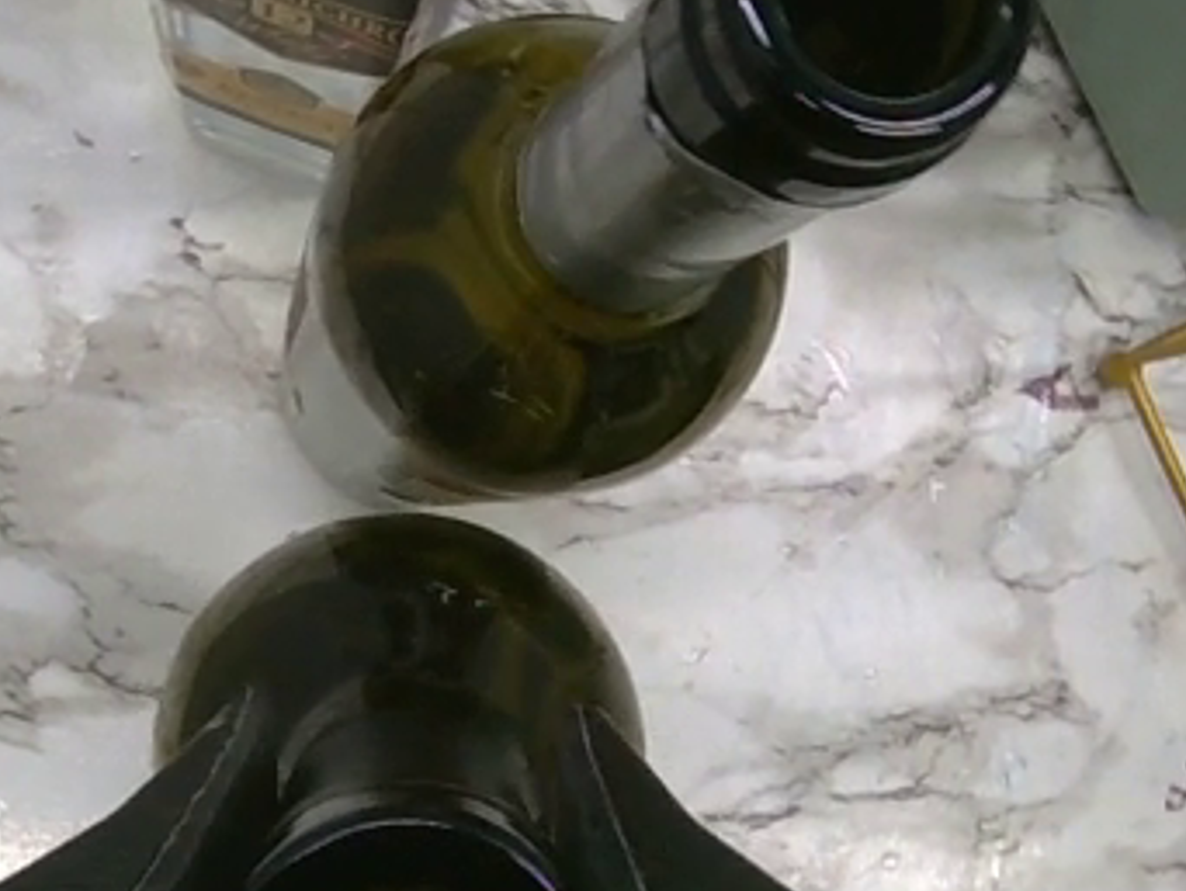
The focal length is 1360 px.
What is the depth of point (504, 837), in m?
0.112
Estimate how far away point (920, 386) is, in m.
0.417
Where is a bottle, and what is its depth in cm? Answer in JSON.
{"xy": [546, 261], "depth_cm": 16.5}
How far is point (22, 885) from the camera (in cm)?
9.2
